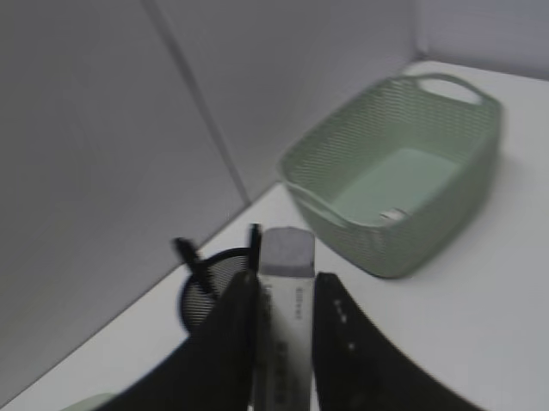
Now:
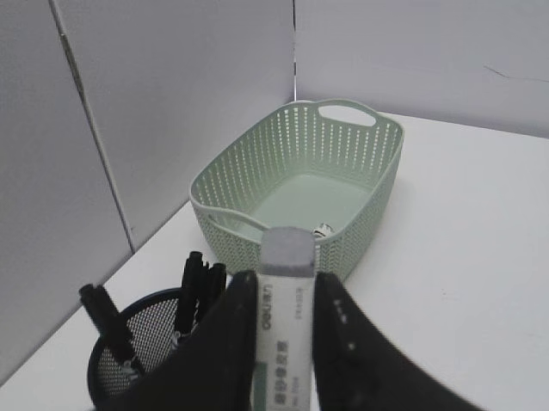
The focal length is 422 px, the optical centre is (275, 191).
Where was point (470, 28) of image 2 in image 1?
out of view
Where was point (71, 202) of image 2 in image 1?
[194, 162]
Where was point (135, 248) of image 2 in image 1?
[251, 200]
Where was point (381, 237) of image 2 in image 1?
[476, 224]
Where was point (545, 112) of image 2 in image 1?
out of view
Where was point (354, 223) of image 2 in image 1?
[419, 211]
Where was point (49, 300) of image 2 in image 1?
[177, 234]
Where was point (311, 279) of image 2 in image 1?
on the gripper
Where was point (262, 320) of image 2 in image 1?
moved
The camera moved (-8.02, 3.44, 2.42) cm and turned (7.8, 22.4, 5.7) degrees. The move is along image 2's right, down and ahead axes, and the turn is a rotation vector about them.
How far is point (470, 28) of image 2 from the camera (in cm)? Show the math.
In image 1: out of view, so can't triangulate
Estimated depth ≈ 55.2 cm
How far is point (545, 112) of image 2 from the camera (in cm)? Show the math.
In image 1: out of view, so can't triangulate
Estimated depth ≈ 56.9 cm
